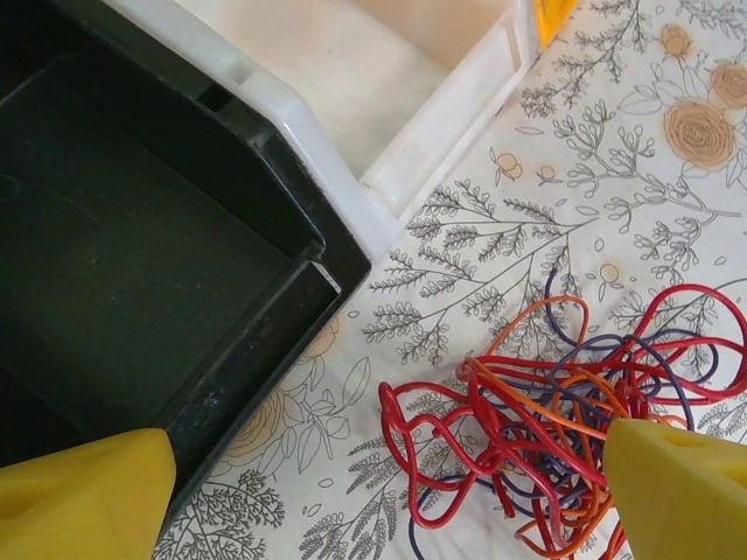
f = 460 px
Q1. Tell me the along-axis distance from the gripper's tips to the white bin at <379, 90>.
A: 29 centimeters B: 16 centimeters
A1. B

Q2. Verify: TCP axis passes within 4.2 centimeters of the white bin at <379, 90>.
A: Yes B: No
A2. B

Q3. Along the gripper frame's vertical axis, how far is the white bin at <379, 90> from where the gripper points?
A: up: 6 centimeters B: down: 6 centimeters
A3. A

